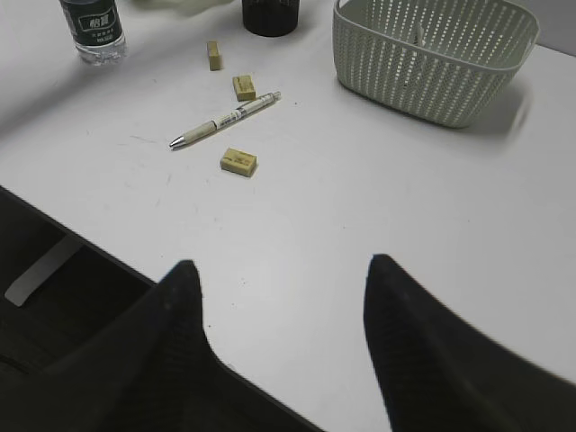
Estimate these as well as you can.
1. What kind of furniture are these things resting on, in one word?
Table
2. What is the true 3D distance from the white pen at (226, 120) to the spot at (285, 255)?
0.180 m
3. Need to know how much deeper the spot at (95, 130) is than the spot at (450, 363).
0.404 m
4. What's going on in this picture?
Two dark gripper fingers hover at the edge of a white tabletop where a pen, three small tan blocks, a grey basket and a couple of dark containers are sitting.
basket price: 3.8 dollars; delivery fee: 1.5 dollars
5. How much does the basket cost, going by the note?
3.8 dollars
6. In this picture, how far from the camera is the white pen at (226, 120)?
0.485 m
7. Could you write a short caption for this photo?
A gripper reaches over a white table with a pen, small tan blocks and a basket.
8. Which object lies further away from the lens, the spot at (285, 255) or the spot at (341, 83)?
the spot at (341, 83)
